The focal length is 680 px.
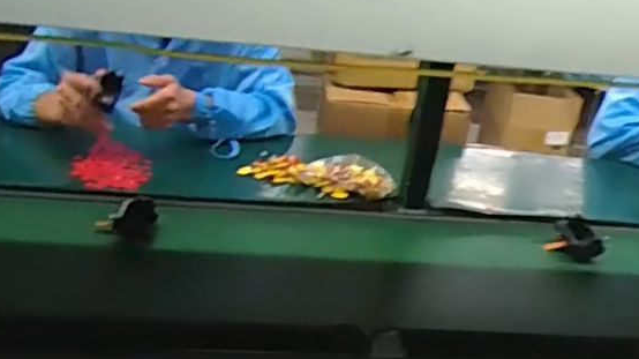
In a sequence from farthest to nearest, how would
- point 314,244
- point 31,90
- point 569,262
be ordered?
point 31,90
point 314,244
point 569,262

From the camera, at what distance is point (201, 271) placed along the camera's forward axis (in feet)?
3.589

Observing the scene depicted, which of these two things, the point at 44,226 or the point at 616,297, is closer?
the point at 616,297

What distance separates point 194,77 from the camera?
4.434ft

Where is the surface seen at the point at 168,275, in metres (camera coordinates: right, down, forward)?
(-0.235, 0.149, 1.065)

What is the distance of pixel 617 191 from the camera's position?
146.8 cm

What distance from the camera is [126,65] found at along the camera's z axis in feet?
4.524

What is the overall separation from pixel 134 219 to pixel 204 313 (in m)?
0.287

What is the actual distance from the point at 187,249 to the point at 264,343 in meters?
0.245

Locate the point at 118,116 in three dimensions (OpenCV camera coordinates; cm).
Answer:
(-38.5, -12.1, 130.5)

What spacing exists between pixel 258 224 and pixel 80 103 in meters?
0.359

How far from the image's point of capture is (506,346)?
0.822m

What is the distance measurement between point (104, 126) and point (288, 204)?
0.346 metres

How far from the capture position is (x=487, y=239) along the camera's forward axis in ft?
3.601

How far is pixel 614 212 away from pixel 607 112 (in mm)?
219

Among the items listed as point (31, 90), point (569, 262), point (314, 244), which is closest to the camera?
point (569, 262)

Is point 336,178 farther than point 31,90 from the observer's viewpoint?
No

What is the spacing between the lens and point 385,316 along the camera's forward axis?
1.242 meters

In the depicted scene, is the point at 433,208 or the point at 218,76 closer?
the point at 433,208

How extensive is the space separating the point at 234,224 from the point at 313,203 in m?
0.130

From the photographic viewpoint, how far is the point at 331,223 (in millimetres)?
1134

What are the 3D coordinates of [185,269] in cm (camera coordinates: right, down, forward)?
(-21.0, 14.1, 106.8)

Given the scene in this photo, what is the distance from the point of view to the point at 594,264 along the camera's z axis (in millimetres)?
1023
